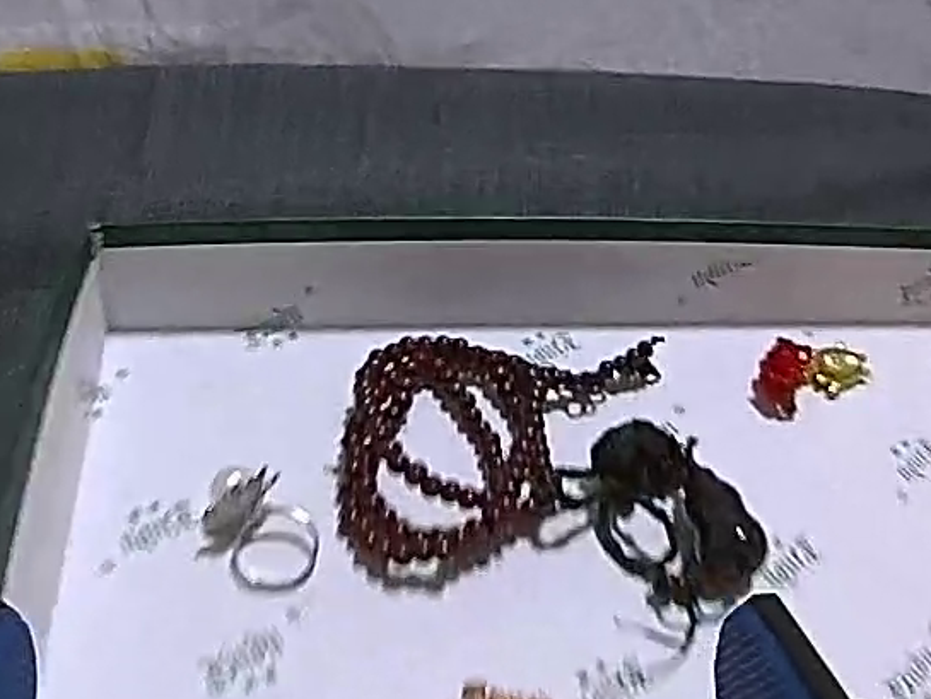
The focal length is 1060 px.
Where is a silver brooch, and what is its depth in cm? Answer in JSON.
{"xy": [240, 522], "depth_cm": 23.9}
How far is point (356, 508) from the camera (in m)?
0.239
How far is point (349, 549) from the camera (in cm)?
23.6
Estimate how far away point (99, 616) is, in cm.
21.9
